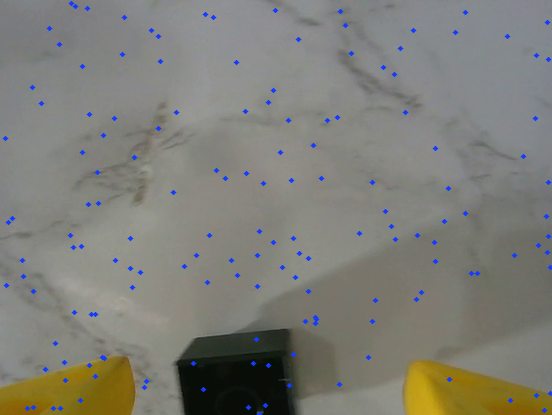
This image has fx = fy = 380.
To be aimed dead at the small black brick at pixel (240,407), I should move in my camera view down.
